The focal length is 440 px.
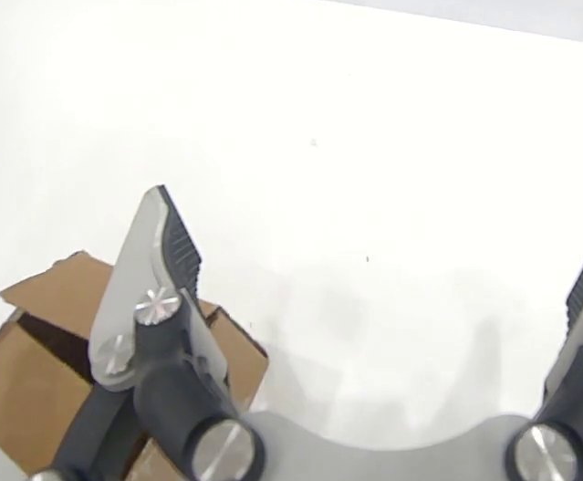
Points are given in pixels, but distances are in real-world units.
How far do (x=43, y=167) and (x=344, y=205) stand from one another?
0.788ft

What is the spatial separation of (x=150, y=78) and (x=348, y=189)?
22.3 cm

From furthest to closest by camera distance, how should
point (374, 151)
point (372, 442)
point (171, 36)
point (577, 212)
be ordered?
point (171, 36), point (374, 151), point (577, 212), point (372, 442)

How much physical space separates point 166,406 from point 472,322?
212 mm

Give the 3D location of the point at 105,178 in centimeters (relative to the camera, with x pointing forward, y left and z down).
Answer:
(35.0, 13.6, -4.8)

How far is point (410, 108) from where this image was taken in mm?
335

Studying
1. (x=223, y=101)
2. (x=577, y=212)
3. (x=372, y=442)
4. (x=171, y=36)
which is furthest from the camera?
(x=171, y=36)

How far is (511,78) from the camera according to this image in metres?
0.332

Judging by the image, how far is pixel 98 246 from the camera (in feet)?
1.052

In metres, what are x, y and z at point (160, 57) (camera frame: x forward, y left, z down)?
(0.416, 0.124, -0.174)

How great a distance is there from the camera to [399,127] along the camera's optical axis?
32.7 cm

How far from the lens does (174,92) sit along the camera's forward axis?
388 millimetres

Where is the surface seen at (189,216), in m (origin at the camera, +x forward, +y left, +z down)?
(0.320, 0.067, -0.019)

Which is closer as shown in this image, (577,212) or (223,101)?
(577,212)

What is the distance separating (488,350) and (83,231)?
27.5 cm

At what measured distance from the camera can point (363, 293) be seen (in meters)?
0.270

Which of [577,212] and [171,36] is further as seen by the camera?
[171,36]

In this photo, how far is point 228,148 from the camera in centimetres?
34.5

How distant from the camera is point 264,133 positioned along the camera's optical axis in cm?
34.6

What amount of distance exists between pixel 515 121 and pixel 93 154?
33.6 cm

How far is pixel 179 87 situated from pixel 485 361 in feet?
1.069

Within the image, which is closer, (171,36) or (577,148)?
(577,148)

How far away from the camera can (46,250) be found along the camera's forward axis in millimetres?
327
